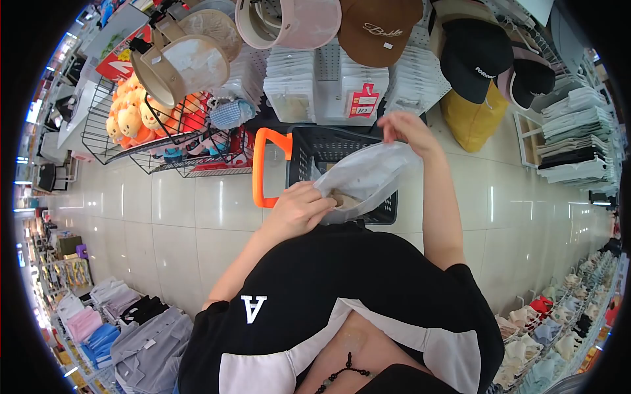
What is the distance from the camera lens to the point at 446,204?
1.074ft

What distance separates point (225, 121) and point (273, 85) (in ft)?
0.745

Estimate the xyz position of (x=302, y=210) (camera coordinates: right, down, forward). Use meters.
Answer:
(-0.033, 0.007, 0.298)

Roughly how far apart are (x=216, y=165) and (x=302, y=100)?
105.6 centimetres

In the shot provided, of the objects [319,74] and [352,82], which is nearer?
[352,82]

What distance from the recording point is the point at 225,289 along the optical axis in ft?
1.001

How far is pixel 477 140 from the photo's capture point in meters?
1.080

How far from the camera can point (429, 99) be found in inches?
21.59

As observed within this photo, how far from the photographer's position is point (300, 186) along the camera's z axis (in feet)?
1.096

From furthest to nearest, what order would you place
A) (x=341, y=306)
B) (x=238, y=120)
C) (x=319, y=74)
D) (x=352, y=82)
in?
(x=319, y=74) → (x=238, y=120) → (x=352, y=82) → (x=341, y=306)

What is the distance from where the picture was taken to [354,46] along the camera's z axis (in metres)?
0.383

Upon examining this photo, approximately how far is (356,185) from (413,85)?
1.287 feet

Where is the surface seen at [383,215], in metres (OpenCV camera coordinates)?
(0.276, 0.041, 0.925)

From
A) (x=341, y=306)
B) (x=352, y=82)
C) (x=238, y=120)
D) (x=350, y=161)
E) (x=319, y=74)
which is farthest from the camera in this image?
(x=319, y=74)

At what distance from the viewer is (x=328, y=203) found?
0.315 metres

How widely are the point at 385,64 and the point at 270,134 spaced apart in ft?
1.224

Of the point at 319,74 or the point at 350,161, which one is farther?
the point at 319,74

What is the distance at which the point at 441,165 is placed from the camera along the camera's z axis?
1.079 feet

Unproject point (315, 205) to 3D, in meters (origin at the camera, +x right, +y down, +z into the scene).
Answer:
(-0.014, -0.001, 0.303)

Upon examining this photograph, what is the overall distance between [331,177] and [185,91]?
39.9 cm

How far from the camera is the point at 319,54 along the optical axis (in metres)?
0.659

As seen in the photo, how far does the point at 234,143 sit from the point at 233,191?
1.530ft
